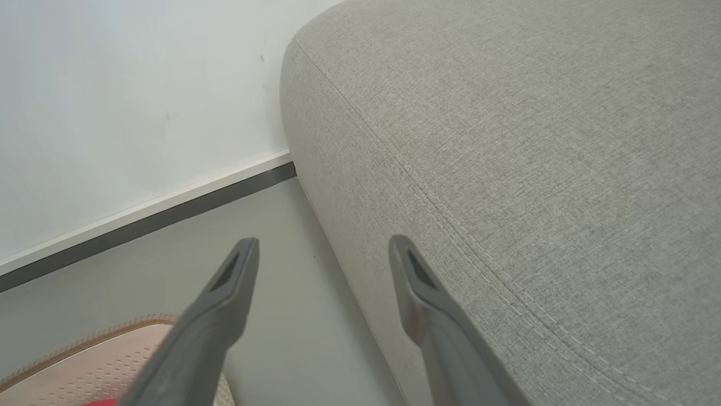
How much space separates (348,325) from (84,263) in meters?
0.568

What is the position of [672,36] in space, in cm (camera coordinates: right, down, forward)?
(19.8, -10.6, 22.2)

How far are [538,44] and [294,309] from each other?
1.487 ft

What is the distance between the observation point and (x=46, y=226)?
1.812 ft

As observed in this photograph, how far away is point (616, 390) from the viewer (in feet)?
0.444

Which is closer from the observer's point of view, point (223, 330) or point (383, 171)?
point (223, 330)

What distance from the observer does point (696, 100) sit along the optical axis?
0.613 ft

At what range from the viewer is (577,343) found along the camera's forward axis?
0.147 m

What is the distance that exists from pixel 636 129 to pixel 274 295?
0.496 m

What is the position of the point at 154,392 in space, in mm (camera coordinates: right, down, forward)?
(-41, 38, 58)

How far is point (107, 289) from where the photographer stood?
0.567 metres

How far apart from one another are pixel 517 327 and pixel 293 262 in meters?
0.462

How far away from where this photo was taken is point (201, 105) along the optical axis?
0.559m

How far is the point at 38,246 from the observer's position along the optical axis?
0.562 metres

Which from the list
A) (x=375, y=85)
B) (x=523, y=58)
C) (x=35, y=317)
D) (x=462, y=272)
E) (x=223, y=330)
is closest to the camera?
(x=223, y=330)

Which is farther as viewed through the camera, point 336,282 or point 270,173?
point 270,173

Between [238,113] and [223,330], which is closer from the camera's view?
[223,330]

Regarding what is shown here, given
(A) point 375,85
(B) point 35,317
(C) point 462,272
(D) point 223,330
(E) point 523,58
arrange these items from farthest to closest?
(B) point 35,317 > (A) point 375,85 > (E) point 523,58 > (C) point 462,272 > (D) point 223,330

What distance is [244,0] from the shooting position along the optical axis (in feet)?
1.642

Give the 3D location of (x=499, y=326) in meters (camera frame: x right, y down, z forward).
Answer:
(0.072, 0.064, 0.169)

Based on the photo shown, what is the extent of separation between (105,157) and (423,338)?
0.652 meters

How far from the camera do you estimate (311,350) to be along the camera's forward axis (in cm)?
46.6

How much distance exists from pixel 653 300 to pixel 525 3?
0.255 meters
